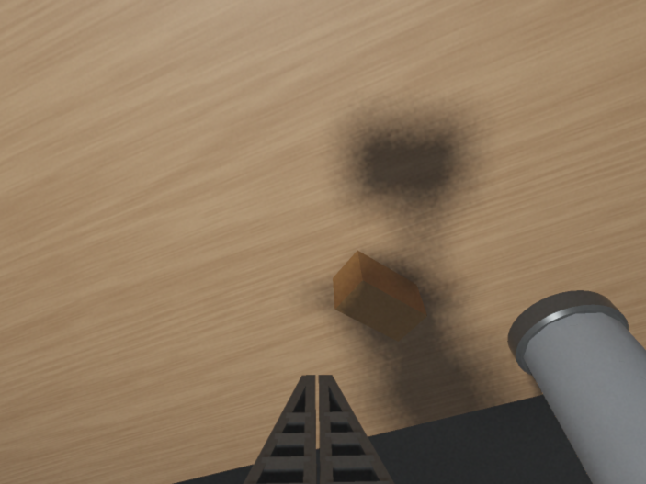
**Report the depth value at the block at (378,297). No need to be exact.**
27 centimeters

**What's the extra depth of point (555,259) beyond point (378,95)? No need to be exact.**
7 centimeters

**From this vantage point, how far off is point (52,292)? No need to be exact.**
31 centimeters

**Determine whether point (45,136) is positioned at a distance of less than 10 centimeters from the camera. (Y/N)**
N

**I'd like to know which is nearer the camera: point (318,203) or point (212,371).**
point (318,203)

